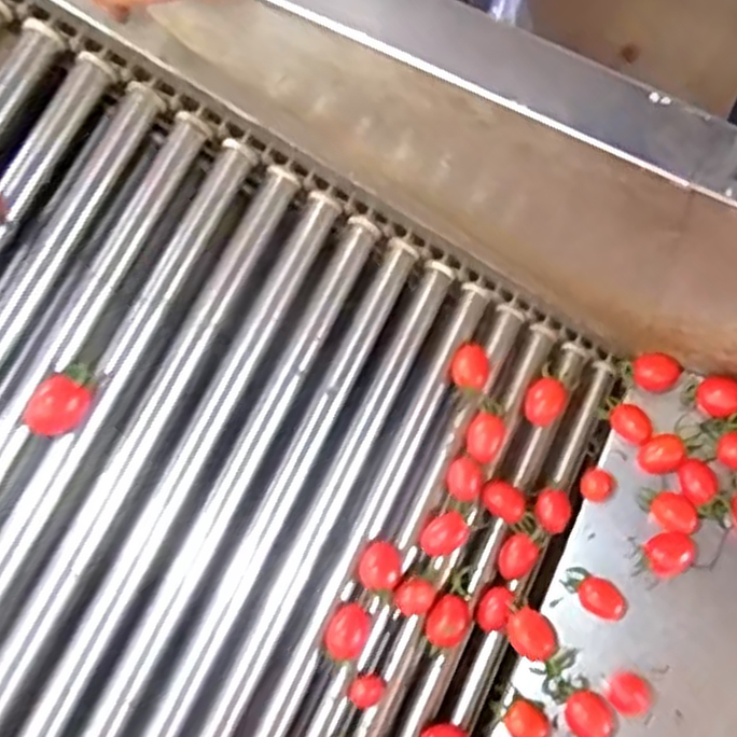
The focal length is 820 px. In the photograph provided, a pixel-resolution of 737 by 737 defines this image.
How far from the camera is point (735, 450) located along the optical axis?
56.0cm

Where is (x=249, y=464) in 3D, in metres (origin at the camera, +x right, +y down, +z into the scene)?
(-0.072, 0.065, 0.569)

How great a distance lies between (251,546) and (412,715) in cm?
16.6

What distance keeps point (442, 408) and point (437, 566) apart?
11.4 centimetres

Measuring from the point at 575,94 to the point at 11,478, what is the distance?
0.39m

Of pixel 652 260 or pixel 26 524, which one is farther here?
pixel 26 524

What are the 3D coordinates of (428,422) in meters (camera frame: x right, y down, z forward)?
(0.047, 0.040, 0.601)

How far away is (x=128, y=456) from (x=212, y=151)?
20.3 centimetres

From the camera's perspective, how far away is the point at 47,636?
53.3cm

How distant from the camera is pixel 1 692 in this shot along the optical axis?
52.3cm

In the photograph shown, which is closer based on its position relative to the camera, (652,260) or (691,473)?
(652,260)

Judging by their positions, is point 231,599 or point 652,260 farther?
point 231,599

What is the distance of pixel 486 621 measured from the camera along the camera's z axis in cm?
58.4

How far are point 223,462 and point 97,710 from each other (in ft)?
0.54

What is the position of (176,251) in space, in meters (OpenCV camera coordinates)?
(-0.115, -0.073, 0.567)

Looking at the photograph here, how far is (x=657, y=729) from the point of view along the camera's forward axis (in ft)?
1.75

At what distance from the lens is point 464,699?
584 millimetres

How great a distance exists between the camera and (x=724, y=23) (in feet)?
4.10

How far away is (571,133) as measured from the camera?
401 mm

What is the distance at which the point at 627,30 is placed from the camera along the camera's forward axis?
1220mm

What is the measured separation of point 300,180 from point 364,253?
6.4 cm
